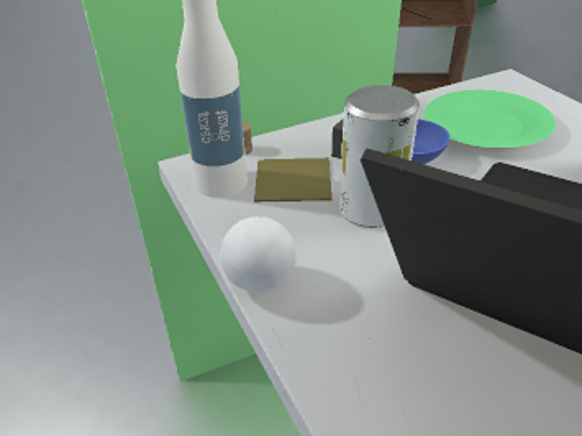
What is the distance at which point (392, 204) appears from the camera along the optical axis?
0.355 m

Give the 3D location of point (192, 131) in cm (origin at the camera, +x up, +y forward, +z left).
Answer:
(8.7, 57.4, 10.3)

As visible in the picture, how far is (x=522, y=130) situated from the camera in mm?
705

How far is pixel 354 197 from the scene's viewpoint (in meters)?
0.547

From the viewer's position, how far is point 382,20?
1.078 metres

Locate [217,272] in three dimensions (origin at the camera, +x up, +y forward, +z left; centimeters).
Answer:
(-5.4, 52.9, 7.3)

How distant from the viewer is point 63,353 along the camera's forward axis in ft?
4.777

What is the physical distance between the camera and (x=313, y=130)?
731 millimetres

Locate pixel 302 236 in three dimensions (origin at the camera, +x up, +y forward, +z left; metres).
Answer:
(-0.020, 0.555, -0.010)

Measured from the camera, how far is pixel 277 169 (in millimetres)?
652

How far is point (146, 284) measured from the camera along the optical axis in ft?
5.501

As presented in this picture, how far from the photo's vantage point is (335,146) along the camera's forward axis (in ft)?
2.187
